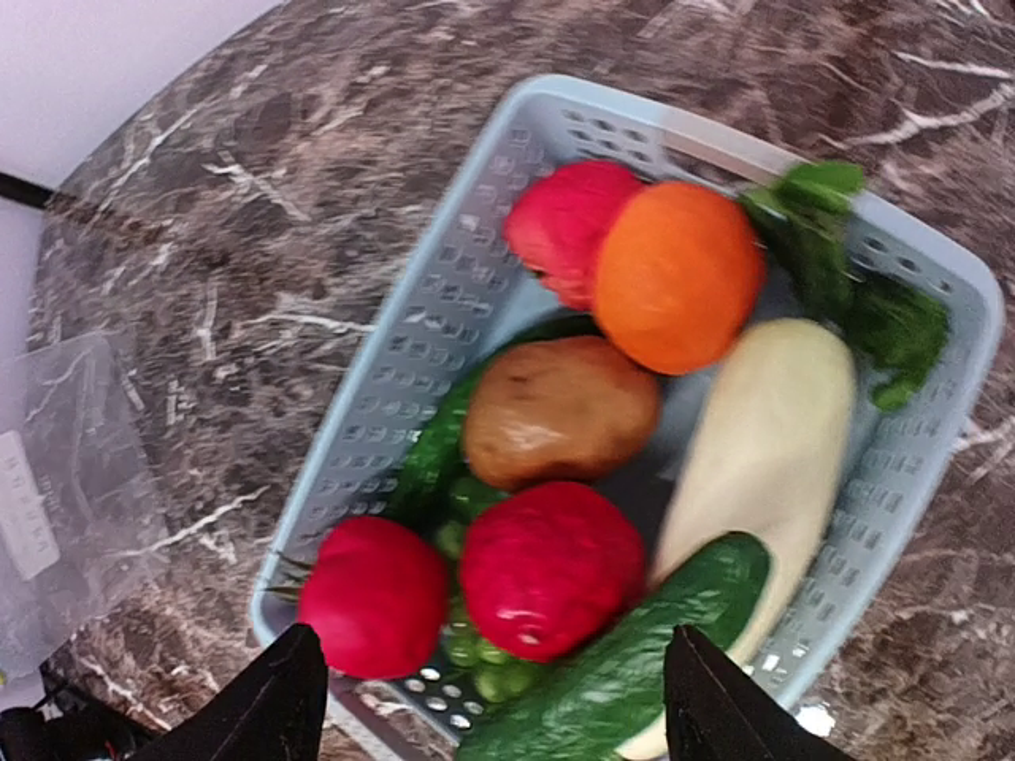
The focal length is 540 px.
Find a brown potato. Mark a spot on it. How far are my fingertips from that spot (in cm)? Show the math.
Where the fingertips would meet: at (494, 656), depth: about 9.4 cm
Brown potato: at (565, 408), depth: about 21.4 cm
Forward = object depth - fingertip depth = 21.4 - 9.4 = 12.0 cm
Right of the fingertips: about 2.8 cm
Down from the fingertips: about -4.1 cm
Straight-line distance = sqrt(forward^2 + right^2 + down^2) = sqrt(12.0^2 + 2.8^2 + (-4.1)^2) = 13.0 cm
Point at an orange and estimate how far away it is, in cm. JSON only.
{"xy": [682, 260], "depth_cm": 17.7}
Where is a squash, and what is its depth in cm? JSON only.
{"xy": [763, 468], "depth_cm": 17.0}
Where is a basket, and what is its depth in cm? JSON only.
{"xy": [463, 297], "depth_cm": 25.0}
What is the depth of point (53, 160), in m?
0.582
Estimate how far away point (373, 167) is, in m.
0.340
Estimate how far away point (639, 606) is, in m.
0.160
